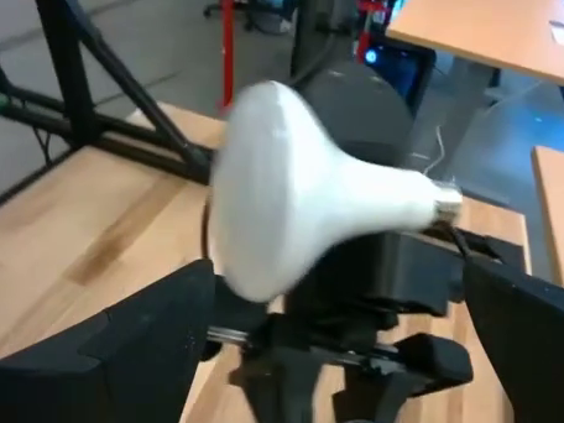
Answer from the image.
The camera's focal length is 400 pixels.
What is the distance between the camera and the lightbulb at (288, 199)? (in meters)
0.14
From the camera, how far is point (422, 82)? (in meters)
2.28
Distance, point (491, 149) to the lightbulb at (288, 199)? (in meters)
2.80
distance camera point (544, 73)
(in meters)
1.31
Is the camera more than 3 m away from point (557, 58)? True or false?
False
